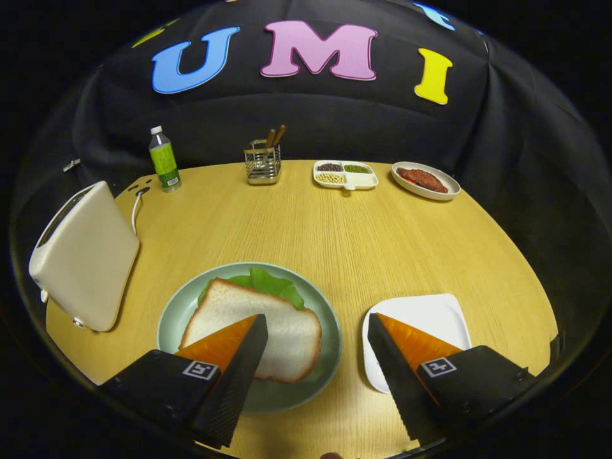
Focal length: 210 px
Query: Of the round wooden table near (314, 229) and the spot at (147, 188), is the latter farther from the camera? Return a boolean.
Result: True
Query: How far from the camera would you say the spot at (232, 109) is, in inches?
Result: ~20.4 inches
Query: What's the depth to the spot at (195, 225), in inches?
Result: ~14.3 inches
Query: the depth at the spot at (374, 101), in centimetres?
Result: ~50.8 centimetres
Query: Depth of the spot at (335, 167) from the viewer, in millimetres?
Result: ~524 millimetres
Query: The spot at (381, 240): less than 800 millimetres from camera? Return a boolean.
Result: True
